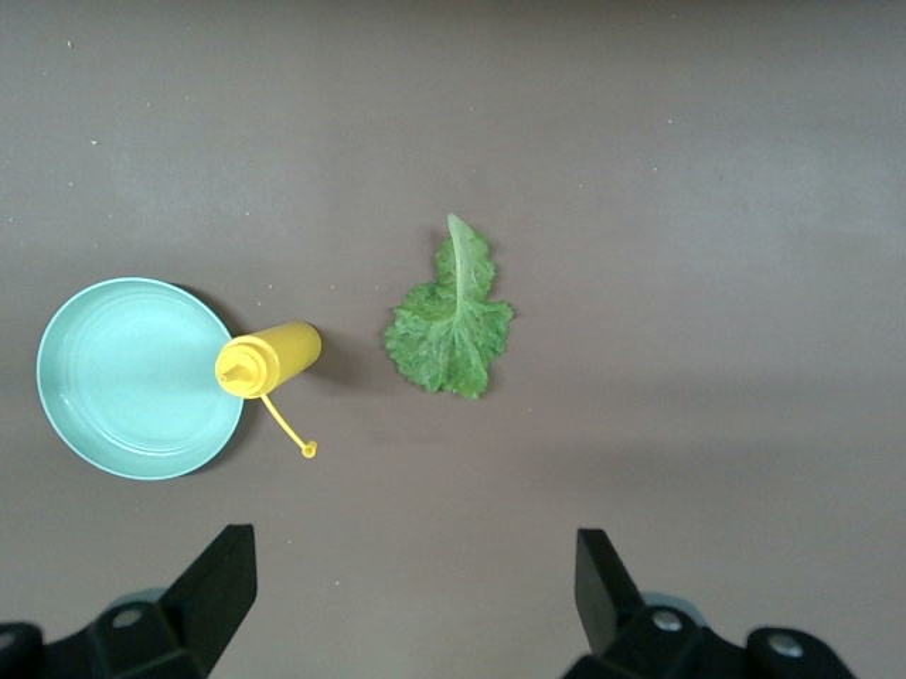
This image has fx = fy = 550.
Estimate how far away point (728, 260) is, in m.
0.530
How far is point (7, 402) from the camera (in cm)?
55.0
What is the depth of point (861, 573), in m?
0.574
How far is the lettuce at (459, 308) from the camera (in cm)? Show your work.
True size ≈ 14.8 cm
Opposite edges: (421, 387), (489, 250)
Size in the image = √((489 - 421)² + (387 - 250)²) = 153 px
Distance from the camera = focal length × true size / size in the image = 550 × 14.8 / 153 = 53.2 cm
